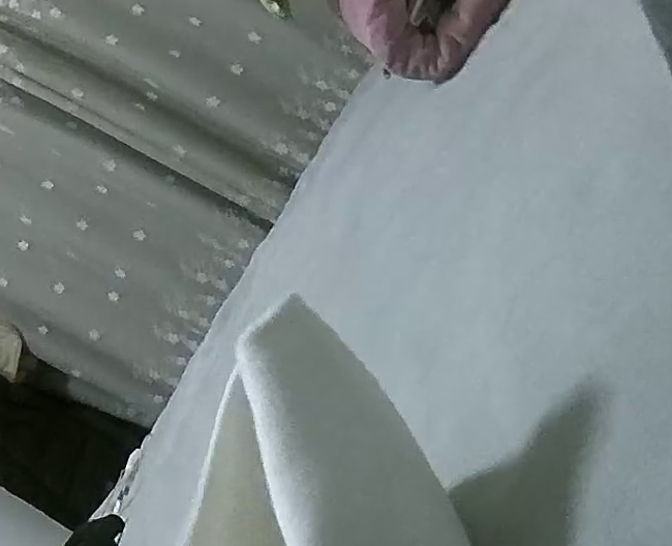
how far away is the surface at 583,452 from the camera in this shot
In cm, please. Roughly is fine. 18 cm.
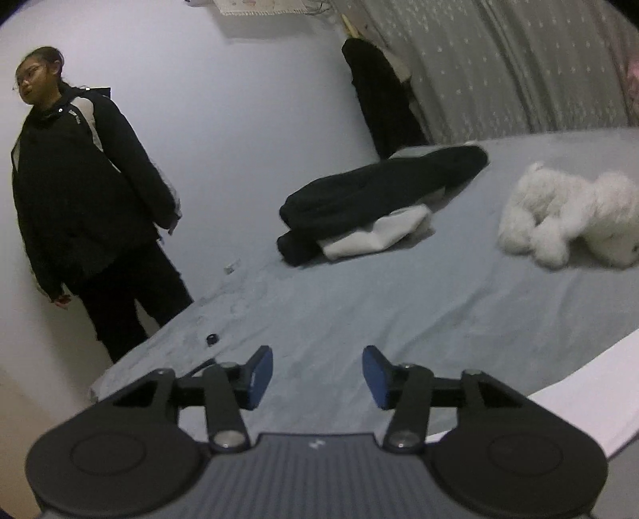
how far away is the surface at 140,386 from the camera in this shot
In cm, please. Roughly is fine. 8 cm.
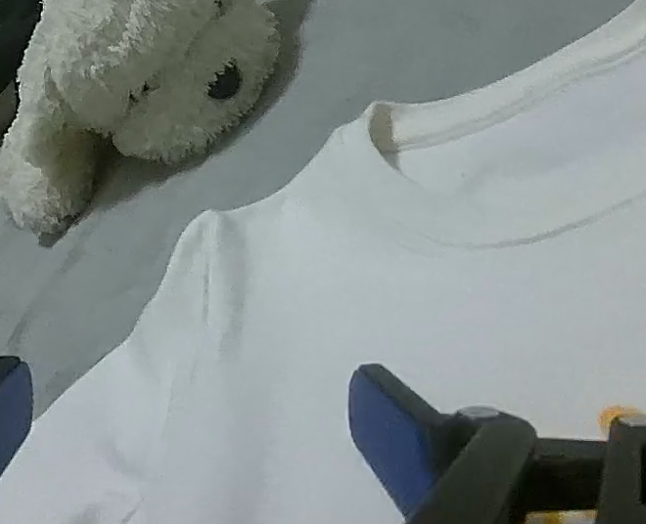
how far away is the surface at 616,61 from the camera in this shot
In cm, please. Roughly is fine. 21 cm.
